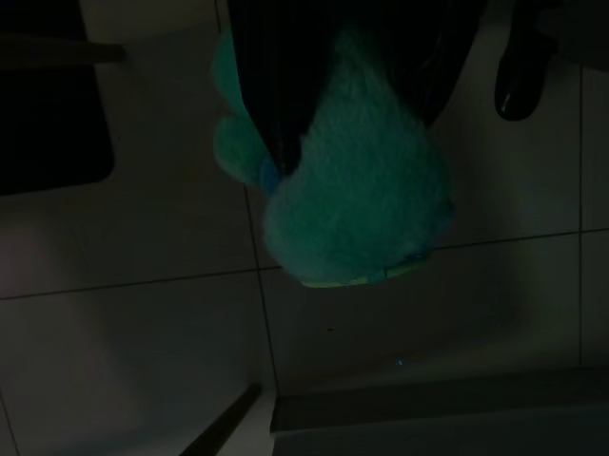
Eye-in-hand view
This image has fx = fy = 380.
**Pixel (167, 274) — depth? Reply in plain English.**
About 767 mm.

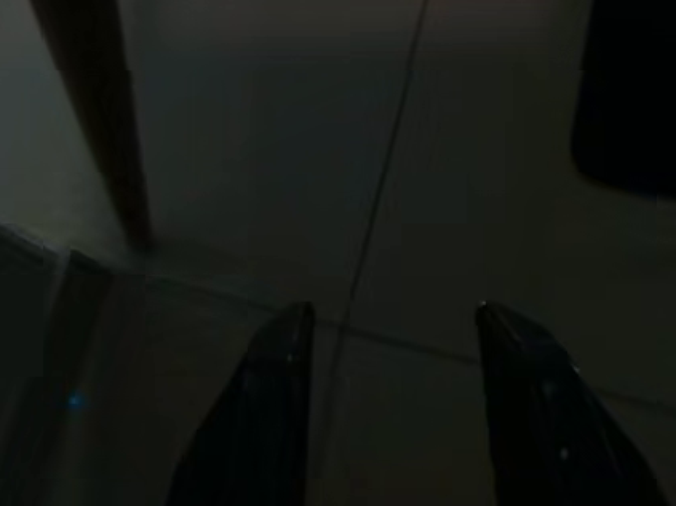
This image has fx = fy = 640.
**Pixel (262, 423) — depth? Reply in plain English.**
About 78 mm.

